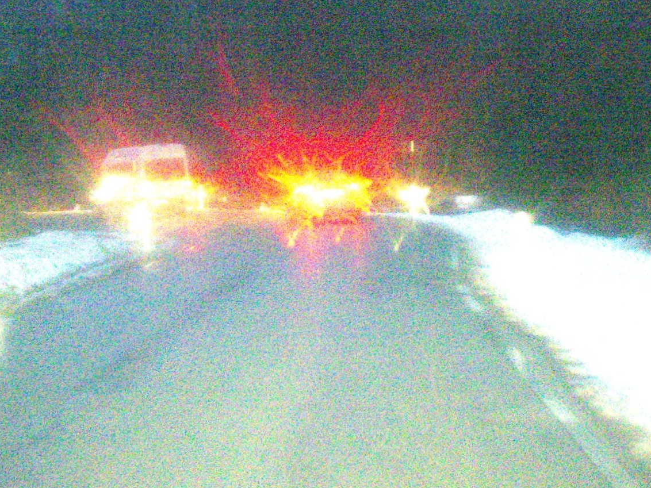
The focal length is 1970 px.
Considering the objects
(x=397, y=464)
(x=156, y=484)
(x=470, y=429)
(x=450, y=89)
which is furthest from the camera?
(x=450, y=89)

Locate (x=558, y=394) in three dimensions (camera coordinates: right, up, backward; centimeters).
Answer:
(164, -104, -1384)

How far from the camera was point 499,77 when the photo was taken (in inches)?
2533

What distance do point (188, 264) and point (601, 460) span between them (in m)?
30.0

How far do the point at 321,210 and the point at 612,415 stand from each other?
40.4m

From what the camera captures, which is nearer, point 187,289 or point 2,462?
point 2,462

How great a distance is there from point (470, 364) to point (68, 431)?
469 centimetres

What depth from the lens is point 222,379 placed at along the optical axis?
1429 centimetres

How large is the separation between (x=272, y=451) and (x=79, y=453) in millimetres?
1043

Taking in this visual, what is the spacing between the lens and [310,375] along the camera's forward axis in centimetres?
1466

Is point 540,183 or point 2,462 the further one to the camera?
point 540,183

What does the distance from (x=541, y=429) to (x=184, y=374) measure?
360 cm

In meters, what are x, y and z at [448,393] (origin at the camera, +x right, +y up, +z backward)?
(0.83, -1.00, -13.32)

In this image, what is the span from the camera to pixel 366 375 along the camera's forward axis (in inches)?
585

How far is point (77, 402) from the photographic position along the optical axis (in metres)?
13.3

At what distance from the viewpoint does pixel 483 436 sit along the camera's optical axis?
11.4 m

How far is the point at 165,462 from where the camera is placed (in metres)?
10.5

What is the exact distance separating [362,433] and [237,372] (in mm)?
3707

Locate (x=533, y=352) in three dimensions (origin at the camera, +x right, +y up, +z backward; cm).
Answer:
(177, -92, -1677)

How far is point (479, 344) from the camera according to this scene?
1715 cm

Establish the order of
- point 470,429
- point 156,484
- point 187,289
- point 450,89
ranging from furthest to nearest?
point 450,89 > point 187,289 > point 470,429 > point 156,484

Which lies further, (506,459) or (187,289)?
(187,289)

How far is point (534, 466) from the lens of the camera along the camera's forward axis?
10293mm
